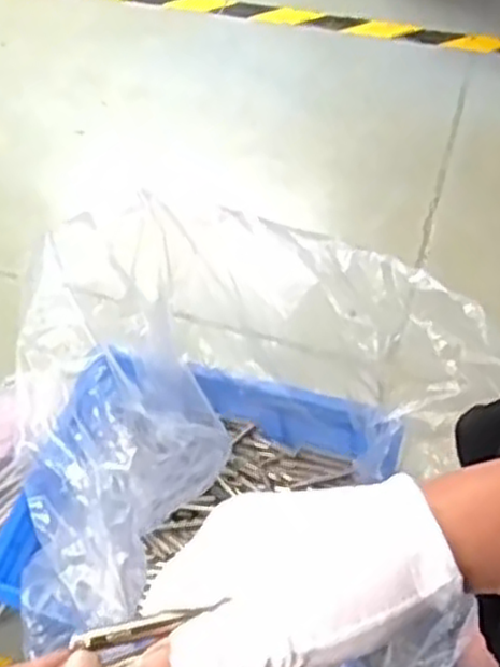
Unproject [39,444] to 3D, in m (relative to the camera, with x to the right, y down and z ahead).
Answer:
(-0.149, 0.077, 0.593)

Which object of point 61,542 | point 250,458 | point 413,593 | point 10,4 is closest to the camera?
point 413,593

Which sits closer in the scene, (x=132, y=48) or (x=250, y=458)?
(x=250, y=458)

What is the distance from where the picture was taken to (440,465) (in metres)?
0.746

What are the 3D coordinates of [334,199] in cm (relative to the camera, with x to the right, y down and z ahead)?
(12.3, -19.4, 112.5)

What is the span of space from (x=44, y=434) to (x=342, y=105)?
2.473ft

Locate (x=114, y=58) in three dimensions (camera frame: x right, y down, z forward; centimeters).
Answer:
(-21.8, -44.3, 125.1)

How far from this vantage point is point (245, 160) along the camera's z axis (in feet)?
3.803

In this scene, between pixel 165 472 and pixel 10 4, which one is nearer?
pixel 165 472

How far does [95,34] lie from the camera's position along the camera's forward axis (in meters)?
1.279

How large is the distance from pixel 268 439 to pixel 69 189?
20.90 inches

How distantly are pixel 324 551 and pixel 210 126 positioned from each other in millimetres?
957

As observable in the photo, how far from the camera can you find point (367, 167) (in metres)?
1.117

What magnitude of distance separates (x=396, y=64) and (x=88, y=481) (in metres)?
0.854

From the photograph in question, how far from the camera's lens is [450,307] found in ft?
2.312

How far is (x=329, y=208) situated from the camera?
1.127 m

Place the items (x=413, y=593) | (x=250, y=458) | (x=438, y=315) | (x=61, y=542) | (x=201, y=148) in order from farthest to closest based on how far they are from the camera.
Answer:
(x=201, y=148)
(x=250, y=458)
(x=438, y=315)
(x=61, y=542)
(x=413, y=593)

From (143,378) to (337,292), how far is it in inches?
7.59

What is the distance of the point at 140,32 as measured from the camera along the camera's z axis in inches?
49.95

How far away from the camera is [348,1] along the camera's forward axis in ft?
4.365

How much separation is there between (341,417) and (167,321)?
0.639 ft

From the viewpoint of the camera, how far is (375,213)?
1.096 metres

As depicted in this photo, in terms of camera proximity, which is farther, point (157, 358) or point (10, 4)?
point (10, 4)
